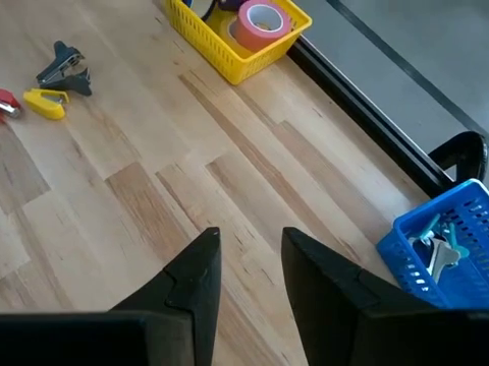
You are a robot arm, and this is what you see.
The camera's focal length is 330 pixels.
Prompt: Would a sideways shift to the camera's left take the gripper toward or away from the dark remover at 62,66? Answer in JSON.
Response: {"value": "toward"}

Prompt: If I push the blue basket at 463,254 from its left side, will it move away from the centre or toward the centre of the photo? Answer in JSON.
Response: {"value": "away from the centre"}

